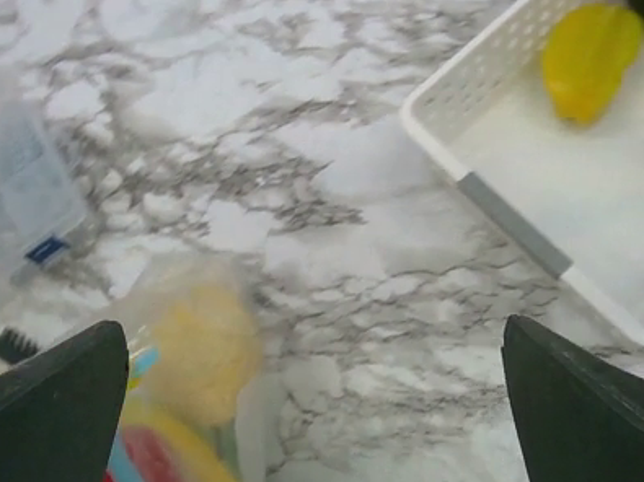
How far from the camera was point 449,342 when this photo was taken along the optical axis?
428 millimetres

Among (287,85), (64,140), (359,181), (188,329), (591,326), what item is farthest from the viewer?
(64,140)

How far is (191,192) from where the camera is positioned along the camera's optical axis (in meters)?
0.515

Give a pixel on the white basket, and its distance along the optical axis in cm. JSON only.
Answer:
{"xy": [517, 217], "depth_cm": 36.1}

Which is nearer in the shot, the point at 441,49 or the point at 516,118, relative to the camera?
the point at 516,118

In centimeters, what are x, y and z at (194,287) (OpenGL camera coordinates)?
(-7.4, -2.7, -37.3)

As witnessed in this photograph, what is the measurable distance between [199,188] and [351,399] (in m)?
0.207

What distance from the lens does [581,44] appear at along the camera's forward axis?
0.422 m

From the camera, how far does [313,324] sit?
455mm

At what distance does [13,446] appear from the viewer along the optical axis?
0.097 meters

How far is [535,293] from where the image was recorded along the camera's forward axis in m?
0.425

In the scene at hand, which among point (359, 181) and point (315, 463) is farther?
point (359, 181)

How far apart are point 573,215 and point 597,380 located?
14.20 inches

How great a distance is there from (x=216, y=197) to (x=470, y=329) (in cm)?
22.1

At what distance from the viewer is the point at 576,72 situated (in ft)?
1.369

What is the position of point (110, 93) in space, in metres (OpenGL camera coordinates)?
(-0.186, 0.130, -0.568)

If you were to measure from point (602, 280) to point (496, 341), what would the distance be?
8.0 cm

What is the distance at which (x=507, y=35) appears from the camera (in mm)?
418
